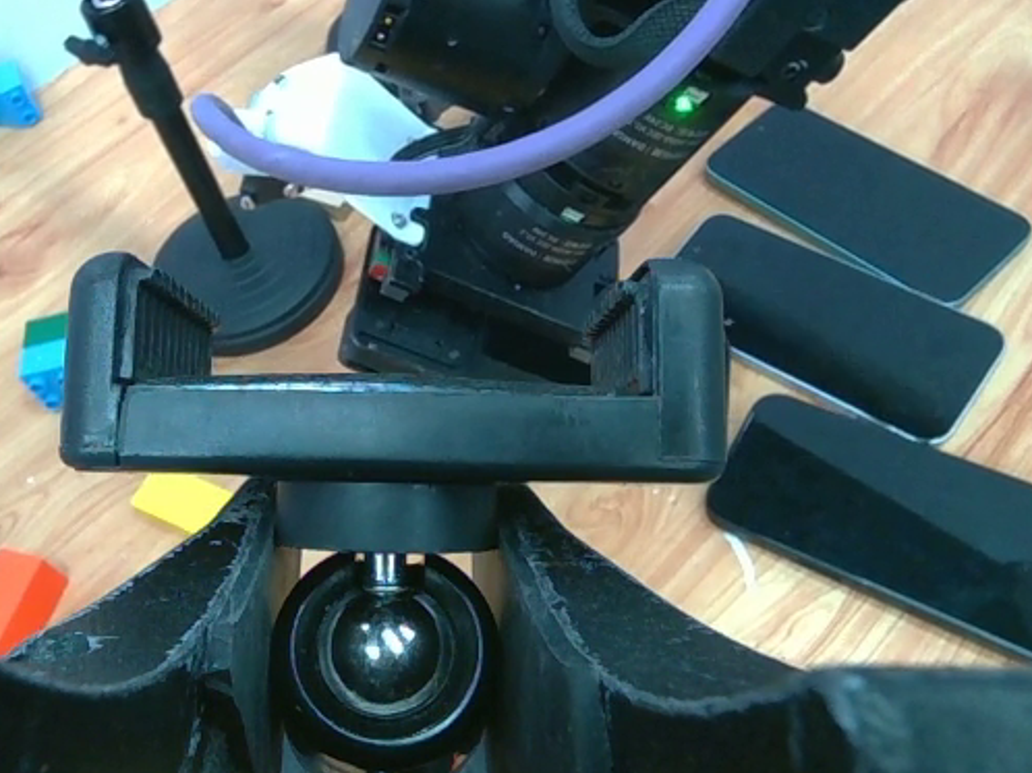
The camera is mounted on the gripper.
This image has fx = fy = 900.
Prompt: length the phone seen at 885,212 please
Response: About 5.7 inches.

